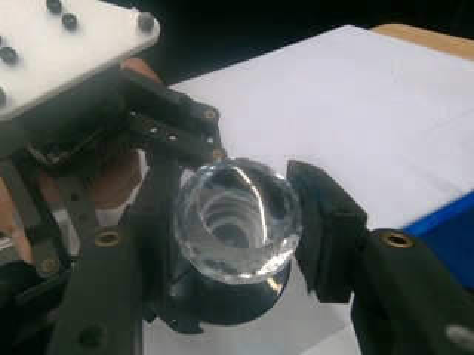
**Question:** Not the length, the width: how wide is the crystal ball at column 236, row 209? Reply in plain English.
**Answer:** Probably around 32mm.

